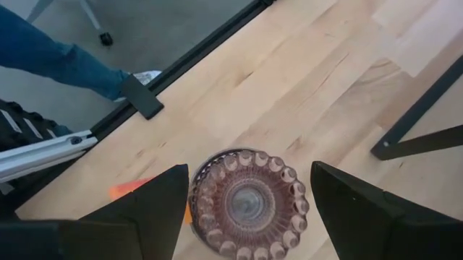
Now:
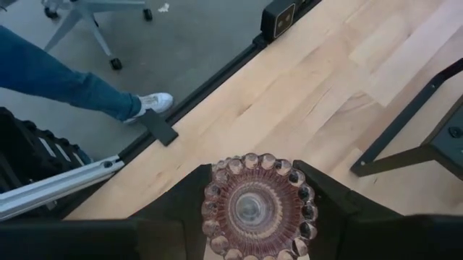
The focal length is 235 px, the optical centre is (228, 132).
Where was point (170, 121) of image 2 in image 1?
[154, 90]
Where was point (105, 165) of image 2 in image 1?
[73, 141]
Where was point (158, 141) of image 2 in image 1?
[139, 113]
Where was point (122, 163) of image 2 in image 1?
[95, 139]
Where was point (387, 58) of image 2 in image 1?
[418, 18]
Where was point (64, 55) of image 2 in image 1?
[49, 28]
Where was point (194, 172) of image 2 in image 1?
on the gripper
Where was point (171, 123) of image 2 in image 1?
[155, 93]
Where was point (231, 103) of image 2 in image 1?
[228, 69]
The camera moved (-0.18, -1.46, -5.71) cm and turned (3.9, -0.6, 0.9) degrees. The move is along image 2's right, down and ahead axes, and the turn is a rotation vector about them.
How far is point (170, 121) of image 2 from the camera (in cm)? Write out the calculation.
In image 1: (154, 90)
Lens distortion: small
Corrected for the turn = (154, 90) rotated by (-3.9, 0.6, -0.9) degrees = (157, 108)
Disparity in x = 157 − 170 = -13 px
Pixels from centre = 157 − 228 = -71 px
Depth = (focal length × move right − pixels from centre × move ahead) / disparity = (235 × (-0.18) − (-71) × (-5.71)) / (-13) = (-42.3 − 405.41) / (-13) = -447.71 / (-13) = 34.4 cm
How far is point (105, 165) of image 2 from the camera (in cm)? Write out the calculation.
In image 1: (73, 141)
Lens distortion: small
Corrected for the turn = (73, 141) rotated by (-3.9, 0.6, -0.9) degrees = (76, 159)
Disparity in x = 76 − 105 = -29 px
Pixels from centre = 76 − 228 = -152 px
Depth = (focal length × move right − pixels from centre × move ahead) / disparity = (235 × (-0.18) − (-152) × (-5.71)) / (-29) = (-42.3 − 867.92) / (-29) = -910.22 / (-29) = 31.4 cm
